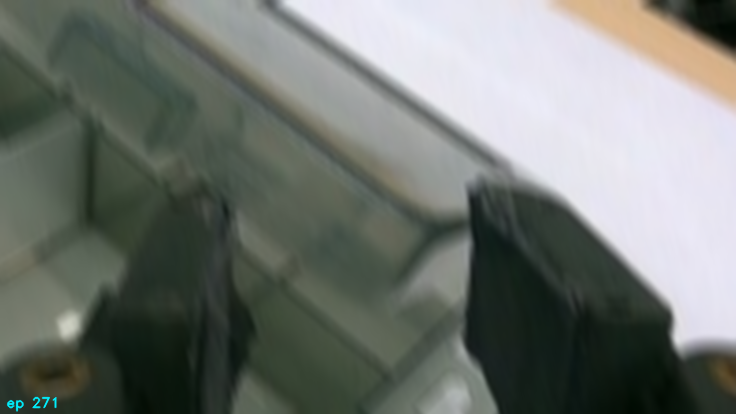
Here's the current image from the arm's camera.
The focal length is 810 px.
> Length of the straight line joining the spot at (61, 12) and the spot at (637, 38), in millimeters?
381
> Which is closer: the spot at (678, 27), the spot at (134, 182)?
spot at (134, 182)
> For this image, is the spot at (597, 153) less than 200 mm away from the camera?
No.
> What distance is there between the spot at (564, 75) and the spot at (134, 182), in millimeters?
206
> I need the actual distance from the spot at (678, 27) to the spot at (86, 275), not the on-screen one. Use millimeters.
356
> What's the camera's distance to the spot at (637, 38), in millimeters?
428
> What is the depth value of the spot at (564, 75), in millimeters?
340
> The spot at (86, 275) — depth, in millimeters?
209
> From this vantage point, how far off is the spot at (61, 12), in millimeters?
95
